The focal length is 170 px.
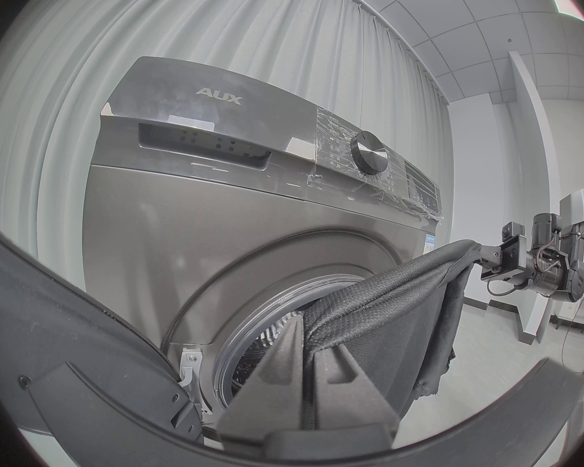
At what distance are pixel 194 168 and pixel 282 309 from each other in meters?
0.17

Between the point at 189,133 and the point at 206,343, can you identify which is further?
the point at 206,343

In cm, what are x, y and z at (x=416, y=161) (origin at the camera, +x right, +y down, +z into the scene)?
(106.7, -62.2, 121.0)

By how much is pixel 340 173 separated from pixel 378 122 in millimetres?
1158

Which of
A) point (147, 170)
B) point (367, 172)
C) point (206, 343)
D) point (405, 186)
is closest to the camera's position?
point (147, 170)

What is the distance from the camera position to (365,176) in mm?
211

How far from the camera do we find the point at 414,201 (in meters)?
0.27

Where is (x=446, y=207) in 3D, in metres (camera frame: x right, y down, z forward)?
(1.866, -0.298, 1.629)

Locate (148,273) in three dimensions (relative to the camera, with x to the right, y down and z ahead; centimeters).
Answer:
(-13.3, 3.8, 13.4)

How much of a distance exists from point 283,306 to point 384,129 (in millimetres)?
1301

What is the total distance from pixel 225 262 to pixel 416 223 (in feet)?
1.12

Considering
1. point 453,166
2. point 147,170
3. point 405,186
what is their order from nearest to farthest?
1. point 147,170
2. point 405,186
3. point 453,166

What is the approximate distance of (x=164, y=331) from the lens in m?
0.14

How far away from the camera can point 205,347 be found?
17.1 cm

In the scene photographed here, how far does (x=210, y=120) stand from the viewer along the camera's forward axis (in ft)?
0.42

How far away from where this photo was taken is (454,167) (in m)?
1.71

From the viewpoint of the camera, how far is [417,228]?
30.0cm

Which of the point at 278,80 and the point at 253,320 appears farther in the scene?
the point at 278,80

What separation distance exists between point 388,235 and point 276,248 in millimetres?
186

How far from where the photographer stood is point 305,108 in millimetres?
177

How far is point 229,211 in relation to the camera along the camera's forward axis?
0.518 ft

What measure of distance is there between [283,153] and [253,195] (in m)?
0.05

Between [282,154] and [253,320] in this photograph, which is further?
[253,320]
